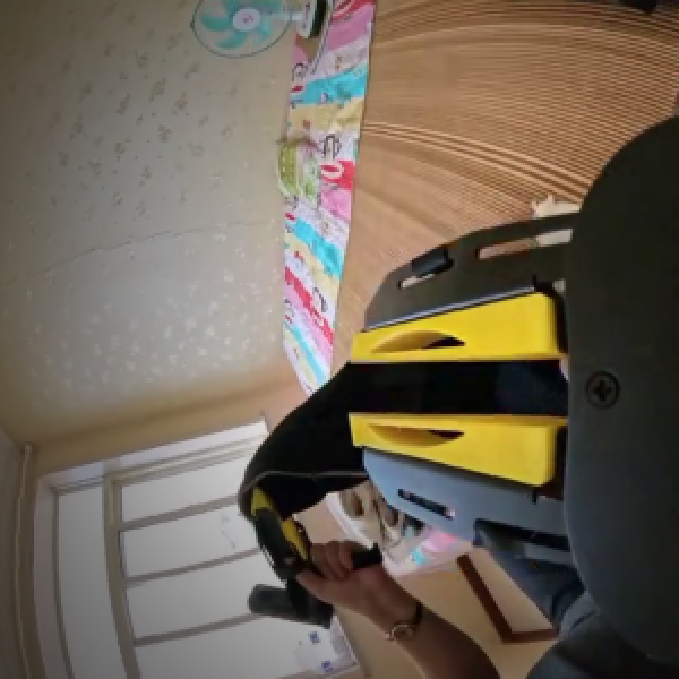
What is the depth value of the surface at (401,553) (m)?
1.01 metres

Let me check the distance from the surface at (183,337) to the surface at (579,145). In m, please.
1.98 metres

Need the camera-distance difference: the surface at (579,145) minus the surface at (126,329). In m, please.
-1.31 metres

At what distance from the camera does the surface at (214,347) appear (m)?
1.93 metres

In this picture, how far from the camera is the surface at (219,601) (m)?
1.34 metres

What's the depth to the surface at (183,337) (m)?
1.80 metres

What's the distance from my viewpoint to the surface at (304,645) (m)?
1.16 metres

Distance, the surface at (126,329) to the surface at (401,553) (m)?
1.84 metres

